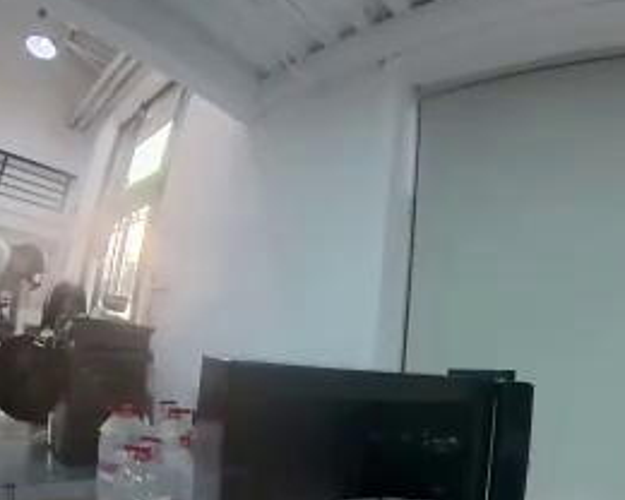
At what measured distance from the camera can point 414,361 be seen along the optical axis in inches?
67.20

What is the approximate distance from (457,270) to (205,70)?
214.8cm

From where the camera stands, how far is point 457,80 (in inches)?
80.27

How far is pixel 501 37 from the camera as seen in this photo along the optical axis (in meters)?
1.732

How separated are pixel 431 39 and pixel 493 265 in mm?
1348

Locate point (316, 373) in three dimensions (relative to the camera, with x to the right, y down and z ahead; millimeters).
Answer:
(2, 141, 403)

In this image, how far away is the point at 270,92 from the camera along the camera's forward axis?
9.039ft

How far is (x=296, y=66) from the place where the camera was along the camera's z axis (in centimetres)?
260.4

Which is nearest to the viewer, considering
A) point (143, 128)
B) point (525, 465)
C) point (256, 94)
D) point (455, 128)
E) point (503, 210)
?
point (525, 465)

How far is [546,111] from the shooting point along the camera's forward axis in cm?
163.2

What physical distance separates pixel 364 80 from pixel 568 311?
5.887 ft

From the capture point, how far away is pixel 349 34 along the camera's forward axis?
2.336m

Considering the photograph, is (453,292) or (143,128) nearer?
(453,292)

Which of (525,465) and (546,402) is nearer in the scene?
(525,465)

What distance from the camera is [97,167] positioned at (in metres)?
5.710

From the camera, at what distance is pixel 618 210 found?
4.170ft

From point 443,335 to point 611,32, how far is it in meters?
1.818

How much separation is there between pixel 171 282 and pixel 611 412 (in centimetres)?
320.6

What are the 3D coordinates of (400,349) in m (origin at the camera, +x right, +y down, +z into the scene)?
(0.438, 0.500, 1.749)

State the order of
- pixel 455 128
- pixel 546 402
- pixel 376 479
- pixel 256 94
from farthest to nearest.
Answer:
1. pixel 256 94
2. pixel 455 128
3. pixel 546 402
4. pixel 376 479

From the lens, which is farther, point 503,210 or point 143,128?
point 143,128

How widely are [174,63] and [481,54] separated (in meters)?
1.907

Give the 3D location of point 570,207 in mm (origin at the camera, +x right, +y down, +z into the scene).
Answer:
(1153, -237, 1420)
